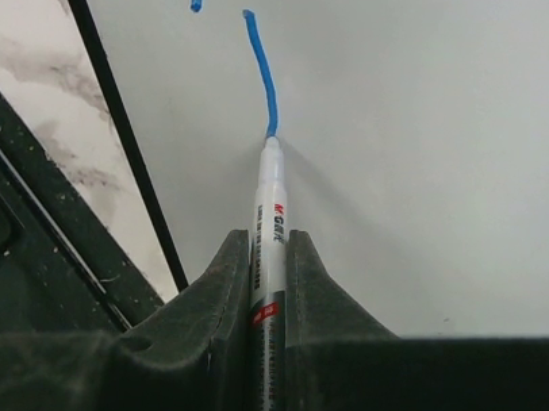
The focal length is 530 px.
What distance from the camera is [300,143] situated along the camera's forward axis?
0.200 metres

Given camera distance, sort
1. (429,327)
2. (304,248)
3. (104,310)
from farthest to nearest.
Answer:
(104,310)
(429,327)
(304,248)

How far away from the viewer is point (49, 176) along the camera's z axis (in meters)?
0.361

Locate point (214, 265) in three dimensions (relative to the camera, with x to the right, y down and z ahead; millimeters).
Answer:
(-13, 13, 118)

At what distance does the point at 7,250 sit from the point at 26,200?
0.112ft

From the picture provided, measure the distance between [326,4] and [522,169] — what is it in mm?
97

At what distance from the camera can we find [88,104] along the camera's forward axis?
1.166 ft

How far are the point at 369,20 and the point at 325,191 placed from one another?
70mm

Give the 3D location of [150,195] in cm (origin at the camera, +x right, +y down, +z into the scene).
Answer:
(-5.1, -0.4, 22.2)

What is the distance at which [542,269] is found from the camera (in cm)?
22.3

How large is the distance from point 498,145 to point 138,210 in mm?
223

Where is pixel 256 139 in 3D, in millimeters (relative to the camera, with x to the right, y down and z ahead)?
(-7, -25, 201)

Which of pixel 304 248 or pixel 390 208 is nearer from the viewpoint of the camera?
pixel 304 248

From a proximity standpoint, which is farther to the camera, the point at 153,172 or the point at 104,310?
the point at 104,310

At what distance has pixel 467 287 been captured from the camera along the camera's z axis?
23.4 centimetres

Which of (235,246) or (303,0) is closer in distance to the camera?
(235,246)

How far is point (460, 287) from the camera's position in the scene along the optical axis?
23.4 centimetres

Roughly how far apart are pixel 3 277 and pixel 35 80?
0.134 meters

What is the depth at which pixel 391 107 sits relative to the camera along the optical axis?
187 millimetres

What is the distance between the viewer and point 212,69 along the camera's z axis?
0.611 feet

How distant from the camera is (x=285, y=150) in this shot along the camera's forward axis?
0.202 metres

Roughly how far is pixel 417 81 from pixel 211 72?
72 millimetres

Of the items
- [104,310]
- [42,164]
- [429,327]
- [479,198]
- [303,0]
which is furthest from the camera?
[42,164]
